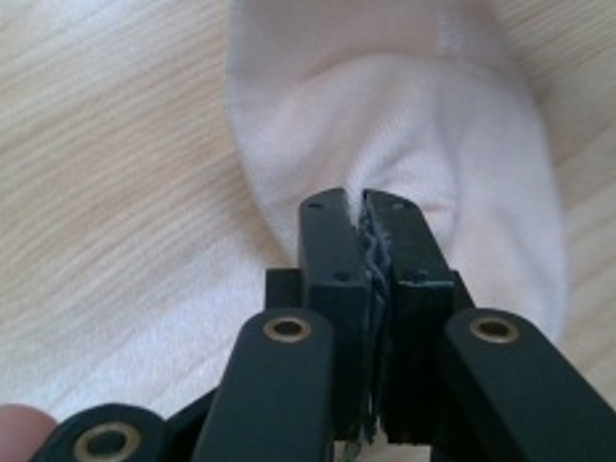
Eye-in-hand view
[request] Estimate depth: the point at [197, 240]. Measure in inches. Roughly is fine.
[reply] Roughly 5 inches.
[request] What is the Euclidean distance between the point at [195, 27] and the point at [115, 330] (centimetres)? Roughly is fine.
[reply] Estimated: 8 centimetres.
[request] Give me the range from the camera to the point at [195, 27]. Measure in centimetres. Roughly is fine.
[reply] 14 centimetres or so.
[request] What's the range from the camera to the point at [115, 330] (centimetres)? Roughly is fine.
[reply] Roughly 11 centimetres.
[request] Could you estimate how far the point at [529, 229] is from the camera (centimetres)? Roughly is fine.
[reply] The camera is 11 centimetres from the point at [529, 229].
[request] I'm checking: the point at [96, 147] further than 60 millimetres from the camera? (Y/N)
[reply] Y.
